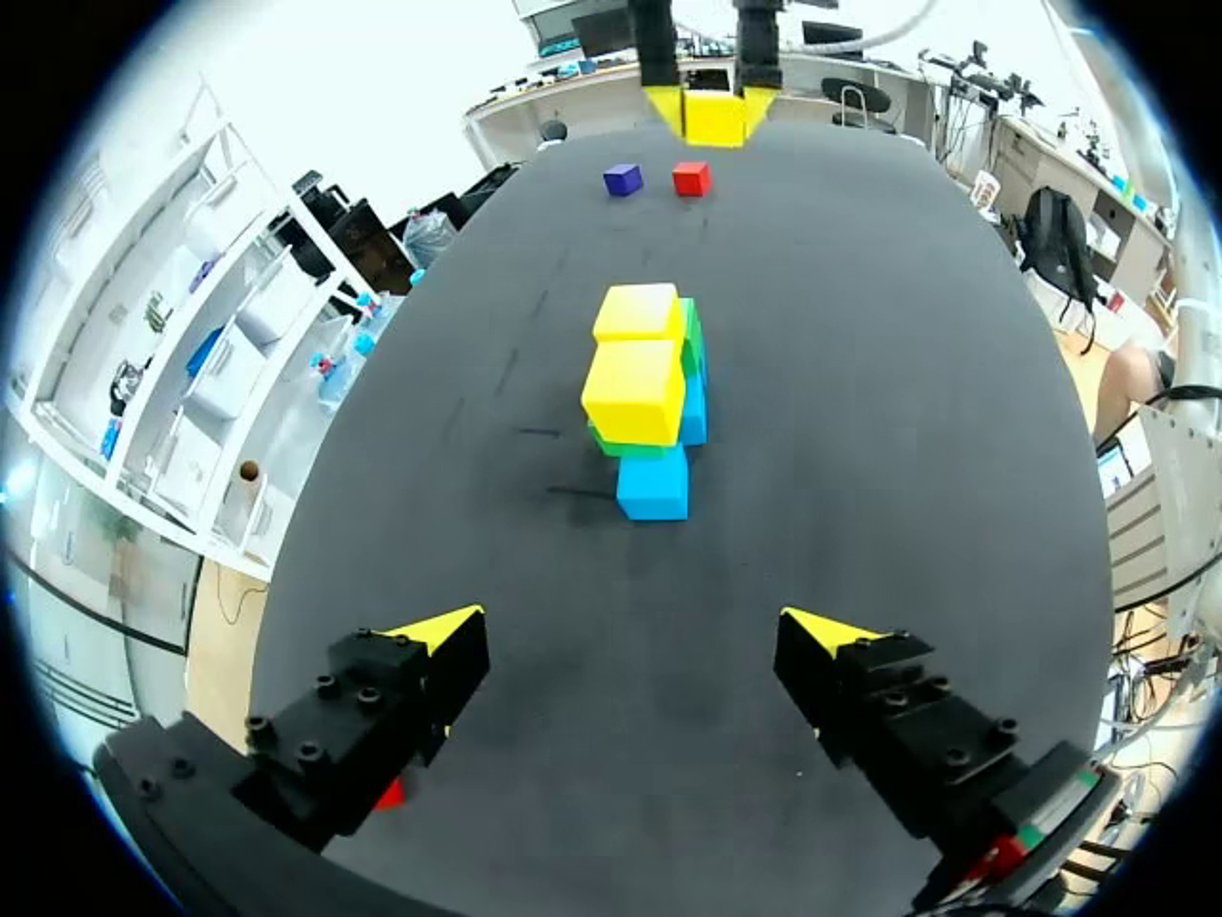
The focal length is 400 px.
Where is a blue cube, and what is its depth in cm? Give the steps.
Pixel: (652, 491)
Edges: (619, 483), (688, 483)
Span in pixels = 688 - 619 = 69 px
True span ~ 3.2 cm
Depth = focal length * true span / span in pixels = 400 * 3.2 / 69 = 18.6 cm
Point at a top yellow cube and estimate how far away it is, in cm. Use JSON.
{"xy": [638, 310], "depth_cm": 15.6}
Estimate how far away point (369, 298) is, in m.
1.15
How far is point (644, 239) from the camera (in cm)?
32.8
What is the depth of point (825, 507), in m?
0.19
